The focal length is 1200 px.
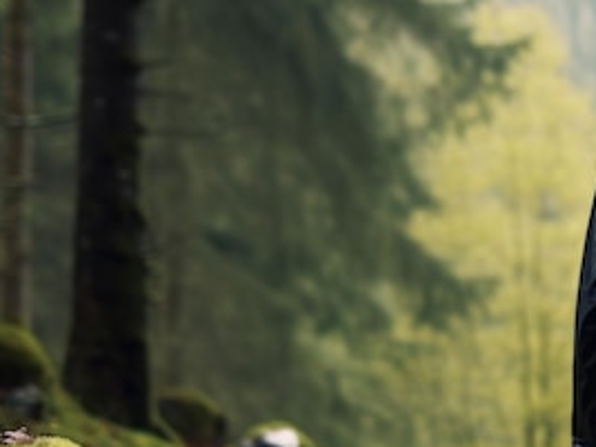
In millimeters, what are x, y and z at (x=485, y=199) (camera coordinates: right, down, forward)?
(3114, -406, 19746)

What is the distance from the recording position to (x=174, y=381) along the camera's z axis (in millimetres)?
16750

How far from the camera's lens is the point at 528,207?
1875 cm

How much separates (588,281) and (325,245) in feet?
53.2

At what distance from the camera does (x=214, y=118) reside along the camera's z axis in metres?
17.9

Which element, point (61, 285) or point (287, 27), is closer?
point (287, 27)

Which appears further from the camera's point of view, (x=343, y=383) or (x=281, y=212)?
(x=343, y=383)

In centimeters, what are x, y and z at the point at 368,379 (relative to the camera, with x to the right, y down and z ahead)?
(143, 318, 2444)

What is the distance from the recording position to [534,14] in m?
20.2

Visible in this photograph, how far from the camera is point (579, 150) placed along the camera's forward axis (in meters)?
18.7

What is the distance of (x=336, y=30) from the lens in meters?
17.9

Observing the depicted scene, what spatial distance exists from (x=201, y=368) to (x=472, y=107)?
6363 millimetres

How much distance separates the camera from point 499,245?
1887 centimetres

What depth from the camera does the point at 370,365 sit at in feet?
79.2

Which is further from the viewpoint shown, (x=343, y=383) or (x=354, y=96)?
(x=343, y=383)

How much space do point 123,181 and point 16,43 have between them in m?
3.12

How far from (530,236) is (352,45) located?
417 cm

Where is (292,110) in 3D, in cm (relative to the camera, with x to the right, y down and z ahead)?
(-7, -164, 1752)

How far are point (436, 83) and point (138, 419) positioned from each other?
8.93 m

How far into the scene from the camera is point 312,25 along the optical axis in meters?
17.3

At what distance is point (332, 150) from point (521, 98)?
3267mm
